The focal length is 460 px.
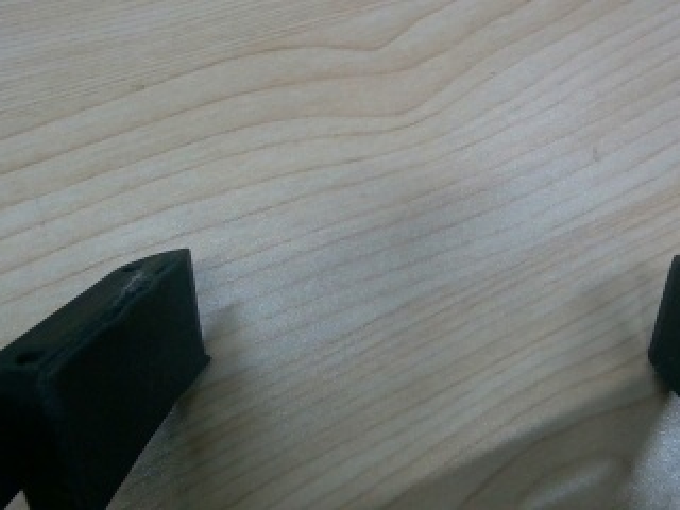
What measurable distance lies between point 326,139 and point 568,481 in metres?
0.094

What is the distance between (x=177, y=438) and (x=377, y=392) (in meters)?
0.040

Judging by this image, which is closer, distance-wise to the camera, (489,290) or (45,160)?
(489,290)

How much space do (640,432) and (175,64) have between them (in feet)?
0.479

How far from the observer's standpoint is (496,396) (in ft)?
0.297

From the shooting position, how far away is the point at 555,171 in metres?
0.110

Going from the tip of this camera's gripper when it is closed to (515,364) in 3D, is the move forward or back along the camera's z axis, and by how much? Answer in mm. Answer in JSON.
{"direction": "back", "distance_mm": 19}

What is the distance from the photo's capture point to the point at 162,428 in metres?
0.094

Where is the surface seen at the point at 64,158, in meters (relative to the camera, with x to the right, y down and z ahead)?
(-0.069, -0.025, 0.123)

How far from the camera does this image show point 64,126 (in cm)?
12.8

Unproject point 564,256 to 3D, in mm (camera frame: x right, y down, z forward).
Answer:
(51, 0, 101)

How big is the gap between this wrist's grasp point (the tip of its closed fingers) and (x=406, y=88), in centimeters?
5.5

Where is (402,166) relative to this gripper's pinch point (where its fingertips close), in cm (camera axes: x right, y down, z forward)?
(-0.4, -3.0, 0.2)

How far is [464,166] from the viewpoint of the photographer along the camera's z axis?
0.113m

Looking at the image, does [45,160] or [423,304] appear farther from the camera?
[45,160]

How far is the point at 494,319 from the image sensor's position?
9.7 cm

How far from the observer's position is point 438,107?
0.398 feet

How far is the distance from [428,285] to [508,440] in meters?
0.035

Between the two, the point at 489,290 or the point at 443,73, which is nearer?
the point at 489,290

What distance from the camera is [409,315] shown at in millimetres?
99

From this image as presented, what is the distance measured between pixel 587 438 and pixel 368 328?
4.8cm

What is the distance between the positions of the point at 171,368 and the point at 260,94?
0.080m

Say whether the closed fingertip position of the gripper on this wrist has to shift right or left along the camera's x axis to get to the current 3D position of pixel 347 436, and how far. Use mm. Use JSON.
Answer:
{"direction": "left", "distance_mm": 19}

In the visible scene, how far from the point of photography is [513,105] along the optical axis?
0.393ft

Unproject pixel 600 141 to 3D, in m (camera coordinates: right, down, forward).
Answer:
(0.067, -0.029, 0.113)
